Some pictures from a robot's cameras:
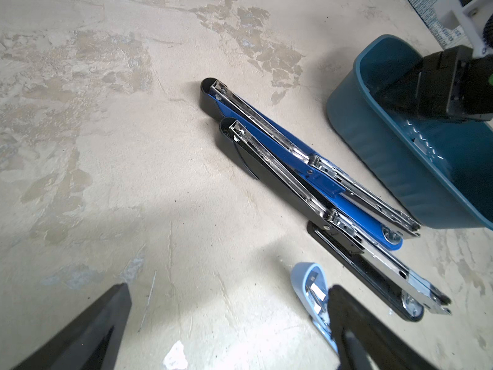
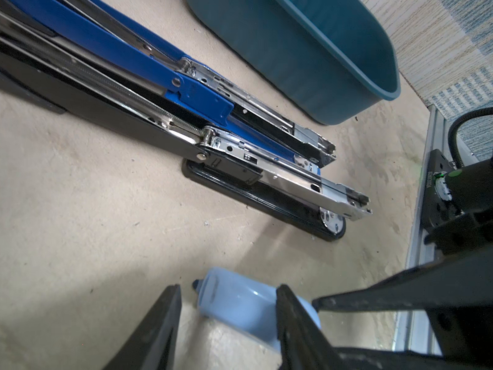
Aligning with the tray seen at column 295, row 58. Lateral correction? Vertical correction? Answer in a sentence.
Jog 2.5 inches right and 3.7 inches up.
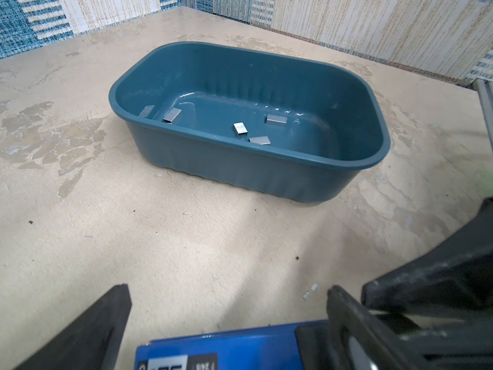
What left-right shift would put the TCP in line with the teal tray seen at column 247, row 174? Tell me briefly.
Maybe 0.8 inches right.
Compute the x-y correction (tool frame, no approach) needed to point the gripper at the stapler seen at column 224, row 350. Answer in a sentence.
Slide 0.0 inches left and 1.1 inches down.
